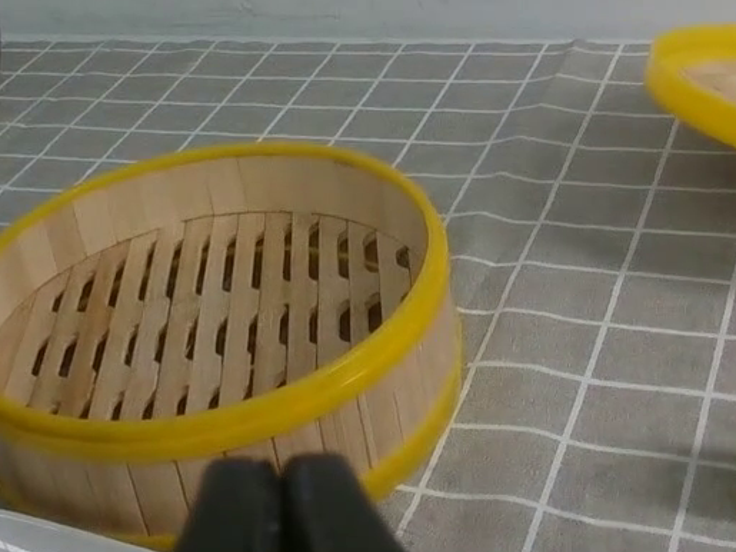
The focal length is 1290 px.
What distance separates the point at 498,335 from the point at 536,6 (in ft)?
1.10

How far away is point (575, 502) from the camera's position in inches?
20.20

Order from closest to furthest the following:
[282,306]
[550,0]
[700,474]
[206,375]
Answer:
1. [700,474]
2. [206,375]
3. [282,306]
4. [550,0]

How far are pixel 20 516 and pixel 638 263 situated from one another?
316 millimetres

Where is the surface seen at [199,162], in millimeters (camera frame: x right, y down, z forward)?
(-86, -58, 656)

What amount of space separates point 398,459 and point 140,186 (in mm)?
213

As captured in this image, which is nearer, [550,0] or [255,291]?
[255,291]

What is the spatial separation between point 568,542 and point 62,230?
0.937 ft

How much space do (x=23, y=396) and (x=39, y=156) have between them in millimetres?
324

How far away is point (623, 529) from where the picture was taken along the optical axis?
49.9cm

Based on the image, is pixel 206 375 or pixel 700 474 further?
pixel 206 375

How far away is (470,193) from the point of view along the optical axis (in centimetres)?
72.2

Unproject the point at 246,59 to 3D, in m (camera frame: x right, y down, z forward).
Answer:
(-0.088, -0.158, 0.934)

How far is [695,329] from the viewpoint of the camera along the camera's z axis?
59.5cm

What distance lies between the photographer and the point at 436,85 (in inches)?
33.38

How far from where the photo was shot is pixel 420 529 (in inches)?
20.15

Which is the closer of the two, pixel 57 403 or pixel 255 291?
pixel 57 403

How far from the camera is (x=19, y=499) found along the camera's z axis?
52.6 cm

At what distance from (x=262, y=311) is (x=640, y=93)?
314 millimetres

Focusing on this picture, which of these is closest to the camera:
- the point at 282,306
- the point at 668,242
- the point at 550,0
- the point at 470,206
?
the point at 282,306

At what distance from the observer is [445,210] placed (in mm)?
710

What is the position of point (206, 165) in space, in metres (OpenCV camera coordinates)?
(-0.082, -0.057, 0.657)

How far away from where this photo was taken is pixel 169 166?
654mm
